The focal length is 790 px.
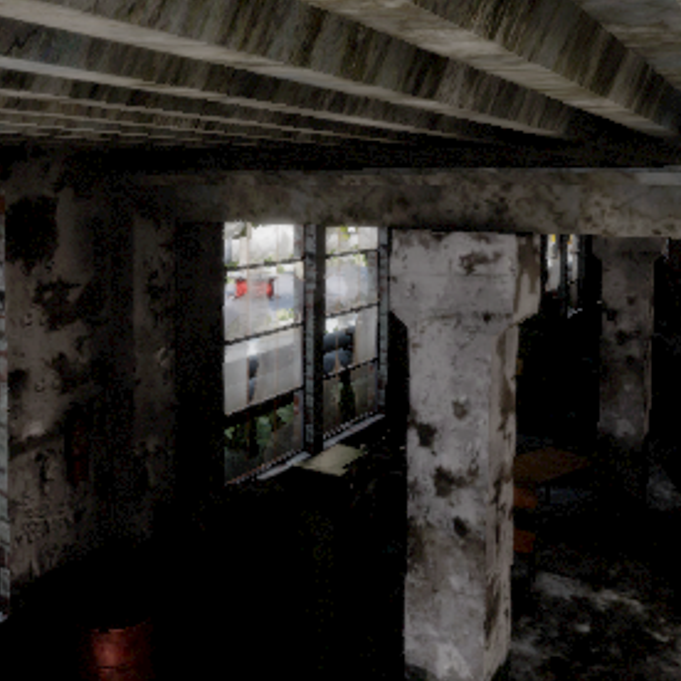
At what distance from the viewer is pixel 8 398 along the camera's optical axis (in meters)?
5.79

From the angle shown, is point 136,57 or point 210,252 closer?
point 136,57

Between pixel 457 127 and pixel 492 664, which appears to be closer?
pixel 457 127

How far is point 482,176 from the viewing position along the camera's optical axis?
4767mm

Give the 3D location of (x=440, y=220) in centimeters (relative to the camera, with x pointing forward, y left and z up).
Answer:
(511, -64, 81)

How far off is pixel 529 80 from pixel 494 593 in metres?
4.08

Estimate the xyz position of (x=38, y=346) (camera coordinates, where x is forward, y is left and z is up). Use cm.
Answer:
(596, 230, -2)

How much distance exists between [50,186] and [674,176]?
433 cm

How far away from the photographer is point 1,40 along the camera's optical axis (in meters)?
1.72

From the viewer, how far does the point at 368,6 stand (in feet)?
4.13

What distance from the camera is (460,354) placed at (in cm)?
508

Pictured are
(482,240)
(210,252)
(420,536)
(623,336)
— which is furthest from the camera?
(623,336)

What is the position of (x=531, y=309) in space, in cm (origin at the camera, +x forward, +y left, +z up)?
(519, -123, 23)

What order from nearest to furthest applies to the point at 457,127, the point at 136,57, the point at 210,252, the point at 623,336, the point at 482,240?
the point at 136,57 → the point at 457,127 → the point at 482,240 → the point at 210,252 → the point at 623,336

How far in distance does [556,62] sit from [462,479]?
3.61 meters

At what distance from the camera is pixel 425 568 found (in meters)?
5.46

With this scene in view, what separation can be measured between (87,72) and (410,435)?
12.4 feet

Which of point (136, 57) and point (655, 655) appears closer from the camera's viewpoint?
point (136, 57)

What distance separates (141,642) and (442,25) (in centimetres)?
571

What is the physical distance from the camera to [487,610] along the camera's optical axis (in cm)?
535

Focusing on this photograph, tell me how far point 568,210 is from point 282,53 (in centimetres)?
323

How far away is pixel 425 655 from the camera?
557 cm

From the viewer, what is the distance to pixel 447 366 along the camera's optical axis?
514 cm
